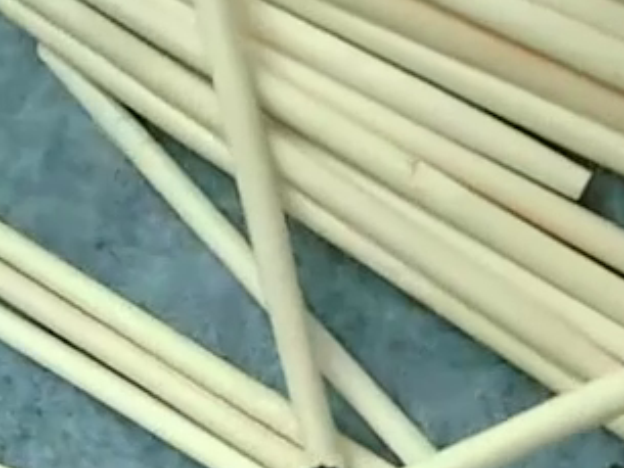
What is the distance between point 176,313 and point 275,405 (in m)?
0.025

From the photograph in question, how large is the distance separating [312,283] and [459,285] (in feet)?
0.095

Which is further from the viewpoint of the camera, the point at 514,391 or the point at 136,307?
the point at 136,307

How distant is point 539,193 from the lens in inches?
5.33

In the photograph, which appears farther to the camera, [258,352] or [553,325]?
[258,352]

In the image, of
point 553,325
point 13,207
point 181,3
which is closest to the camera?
point 553,325

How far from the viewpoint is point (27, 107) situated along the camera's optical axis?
0.579ft

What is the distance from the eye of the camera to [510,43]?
0.438ft

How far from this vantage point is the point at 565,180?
0.437 ft

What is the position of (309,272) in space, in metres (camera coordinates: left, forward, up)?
(0.000, 0.155, -0.007)

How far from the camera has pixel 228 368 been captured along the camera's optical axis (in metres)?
0.162

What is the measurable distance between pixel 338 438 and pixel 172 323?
0.037 meters

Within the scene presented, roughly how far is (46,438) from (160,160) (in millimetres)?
60

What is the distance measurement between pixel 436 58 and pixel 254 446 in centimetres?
7.2

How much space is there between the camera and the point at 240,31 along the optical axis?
0.152 metres

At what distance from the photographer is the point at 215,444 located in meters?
0.163

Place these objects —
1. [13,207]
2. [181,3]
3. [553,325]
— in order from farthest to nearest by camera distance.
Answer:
[13,207] → [181,3] → [553,325]

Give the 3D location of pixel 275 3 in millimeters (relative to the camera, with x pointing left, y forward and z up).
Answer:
(6, 151, 36)

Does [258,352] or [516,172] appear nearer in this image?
[516,172]

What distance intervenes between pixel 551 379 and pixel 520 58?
0.156ft

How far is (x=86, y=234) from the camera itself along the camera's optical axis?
173 millimetres

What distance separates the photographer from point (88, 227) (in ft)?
0.567

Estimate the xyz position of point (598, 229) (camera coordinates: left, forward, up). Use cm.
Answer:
(-4.2, 13.2, 0.1)
